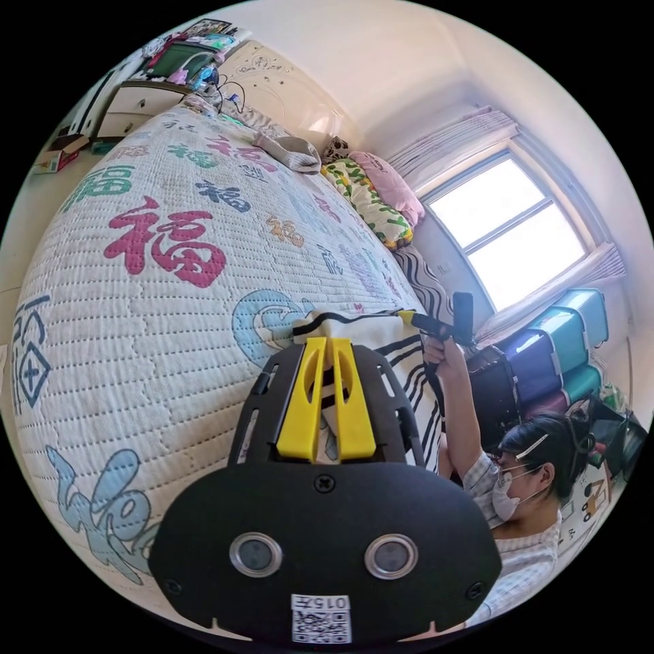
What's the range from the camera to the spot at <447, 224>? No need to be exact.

159cm

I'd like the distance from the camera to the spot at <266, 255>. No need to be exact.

21cm

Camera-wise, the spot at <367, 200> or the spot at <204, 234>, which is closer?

the spot at <204, 234>

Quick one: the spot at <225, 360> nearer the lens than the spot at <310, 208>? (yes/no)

yes

